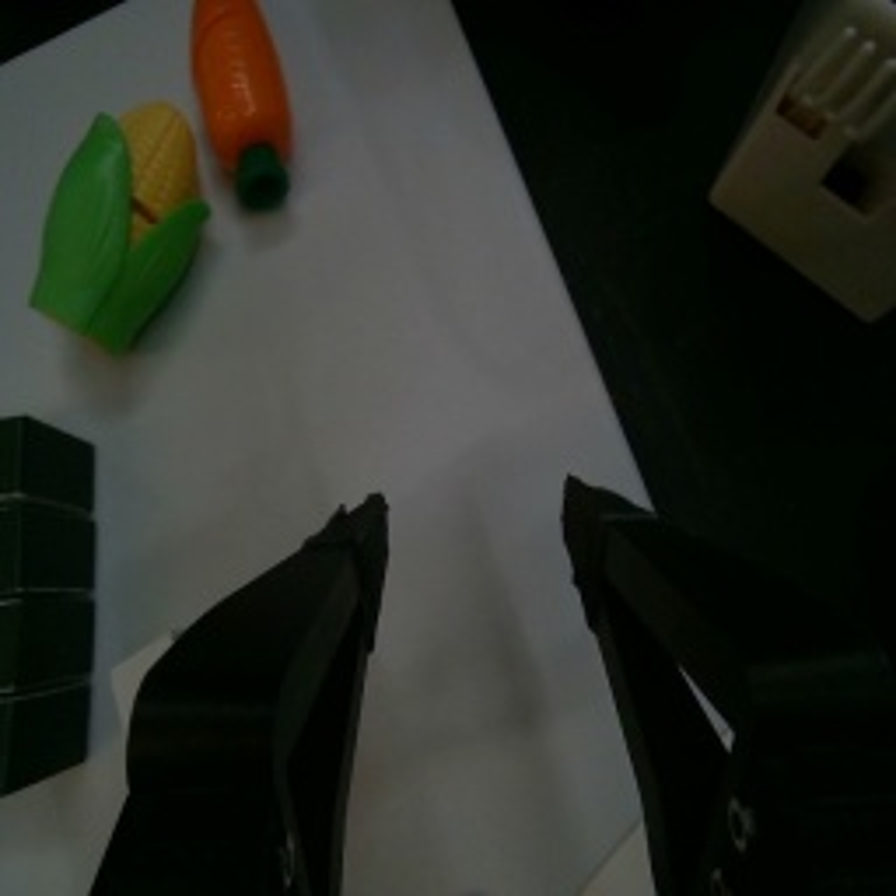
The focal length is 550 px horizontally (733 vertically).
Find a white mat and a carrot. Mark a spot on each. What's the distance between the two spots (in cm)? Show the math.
White mat: pixel (355, 351), depth ≈ 22.3 cm
Carrot: pixel (239, 78), depth ≈ 21.3 cm
Offset across the image ≈ 9.1 cm
Depth offset = 22.3 − 21.3 = 1.0 cm
Straight-line distance = √(offset across the image² + depth offset²) = √(9.1² + 1.0²) = 9.2 cm
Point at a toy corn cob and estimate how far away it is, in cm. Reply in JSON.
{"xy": [106, 229], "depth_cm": 19.4}
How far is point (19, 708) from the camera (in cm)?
17.2
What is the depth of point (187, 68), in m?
0.253
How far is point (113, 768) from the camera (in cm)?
19.6
